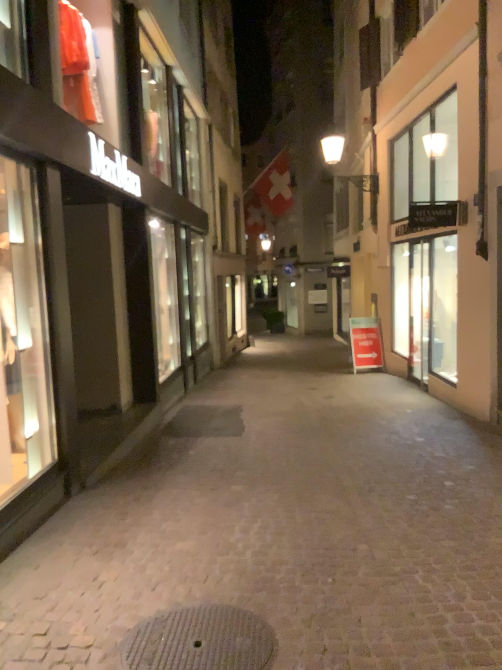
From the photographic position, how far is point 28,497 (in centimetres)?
382

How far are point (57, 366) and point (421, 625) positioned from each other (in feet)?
10.3

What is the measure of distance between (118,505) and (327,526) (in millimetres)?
1583

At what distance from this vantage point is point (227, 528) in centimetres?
382

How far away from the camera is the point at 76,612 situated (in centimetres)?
283

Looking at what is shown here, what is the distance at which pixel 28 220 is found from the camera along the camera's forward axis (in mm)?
4098

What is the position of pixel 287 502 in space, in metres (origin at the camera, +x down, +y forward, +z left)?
(1.33, 4.29, -0.29)

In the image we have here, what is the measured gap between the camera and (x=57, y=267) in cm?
440

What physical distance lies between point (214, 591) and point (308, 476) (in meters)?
2.01

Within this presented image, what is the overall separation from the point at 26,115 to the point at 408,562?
147 inches

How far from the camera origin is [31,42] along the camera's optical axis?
4148 millimetres

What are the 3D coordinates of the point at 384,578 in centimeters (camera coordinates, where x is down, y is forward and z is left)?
(140, 313, -75)

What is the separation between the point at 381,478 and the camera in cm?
475

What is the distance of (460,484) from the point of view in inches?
178

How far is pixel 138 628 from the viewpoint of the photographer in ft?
8.87

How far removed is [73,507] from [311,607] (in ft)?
6.88

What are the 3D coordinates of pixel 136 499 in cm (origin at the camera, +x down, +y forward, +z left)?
(134, 438, 89)
